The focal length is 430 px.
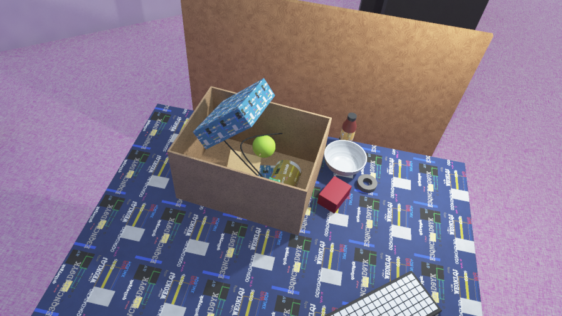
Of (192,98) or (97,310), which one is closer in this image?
(97,310)

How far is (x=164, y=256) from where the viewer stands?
1.204 meters

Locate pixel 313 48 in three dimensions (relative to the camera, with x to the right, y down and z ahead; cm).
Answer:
(13.2, -43.9, 170.7)

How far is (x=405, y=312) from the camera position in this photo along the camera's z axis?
1130 millimetres

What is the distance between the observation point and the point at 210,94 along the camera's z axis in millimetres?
1365

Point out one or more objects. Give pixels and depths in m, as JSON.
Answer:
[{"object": "box", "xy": [234, 114], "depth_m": 1.116}, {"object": "bottle", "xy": [349, 128], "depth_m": 1.441}, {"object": "bowl", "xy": [345, 157], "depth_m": 1.491}]

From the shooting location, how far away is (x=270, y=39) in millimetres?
1716

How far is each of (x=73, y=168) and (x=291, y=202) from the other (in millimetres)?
1756

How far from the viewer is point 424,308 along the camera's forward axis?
1145mm

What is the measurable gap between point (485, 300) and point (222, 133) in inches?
65.82

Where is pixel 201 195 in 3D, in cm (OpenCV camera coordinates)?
(-23.9, 11.4, 128.3)

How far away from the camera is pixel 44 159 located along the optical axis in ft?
8.072

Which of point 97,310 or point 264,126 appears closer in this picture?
point 97,310

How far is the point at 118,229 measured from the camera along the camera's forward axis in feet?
4.098

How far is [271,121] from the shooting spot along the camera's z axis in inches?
54.68

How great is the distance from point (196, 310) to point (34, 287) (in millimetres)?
1271

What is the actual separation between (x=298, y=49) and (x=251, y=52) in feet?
0.656
